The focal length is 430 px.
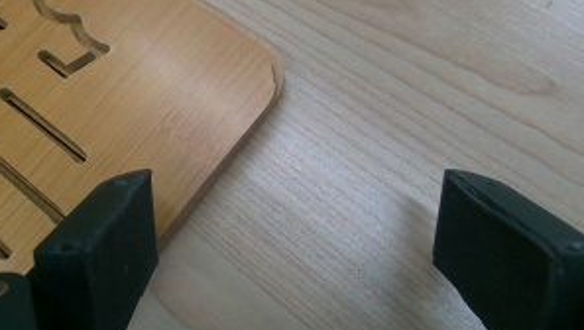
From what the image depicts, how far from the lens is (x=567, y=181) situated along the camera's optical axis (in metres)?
0.119

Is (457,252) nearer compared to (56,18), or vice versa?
(457,252)

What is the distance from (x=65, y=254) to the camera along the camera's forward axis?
0.060 meters

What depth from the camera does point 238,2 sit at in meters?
0.135

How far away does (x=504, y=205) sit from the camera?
0.252ft

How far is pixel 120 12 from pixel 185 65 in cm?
2.8

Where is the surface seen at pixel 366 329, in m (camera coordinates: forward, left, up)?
(0.108, -0.018, -0.041)

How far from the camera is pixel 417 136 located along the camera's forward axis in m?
0.122

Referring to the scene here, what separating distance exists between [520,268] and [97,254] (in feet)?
0.218

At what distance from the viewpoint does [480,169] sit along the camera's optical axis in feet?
0.392

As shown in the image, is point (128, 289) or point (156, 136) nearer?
point (128, 289)

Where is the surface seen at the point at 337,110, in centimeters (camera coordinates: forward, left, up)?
(12.4, -1.3, 1.5)

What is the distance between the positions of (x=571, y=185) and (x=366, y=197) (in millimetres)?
54

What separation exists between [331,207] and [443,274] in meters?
0.032

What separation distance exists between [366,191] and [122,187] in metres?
0.064

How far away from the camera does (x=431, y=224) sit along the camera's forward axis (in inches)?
4.53

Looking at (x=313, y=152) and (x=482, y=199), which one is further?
(x=313, y=152)

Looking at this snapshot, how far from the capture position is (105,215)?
0.232 feet

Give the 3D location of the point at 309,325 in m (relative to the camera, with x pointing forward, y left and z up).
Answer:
(0.108, -0.004, -0.040)

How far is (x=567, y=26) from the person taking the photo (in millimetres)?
132
